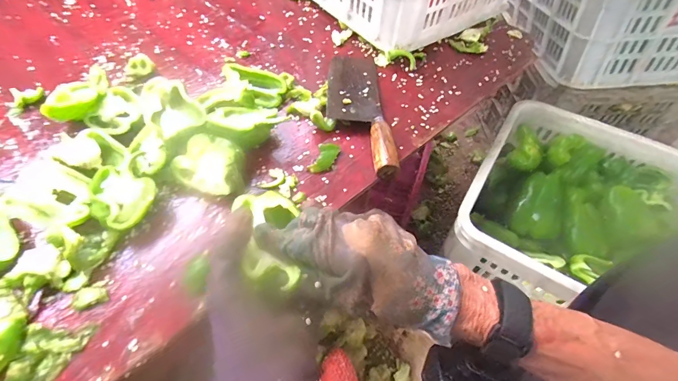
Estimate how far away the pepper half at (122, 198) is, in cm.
40.8
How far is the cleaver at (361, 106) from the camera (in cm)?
52.2
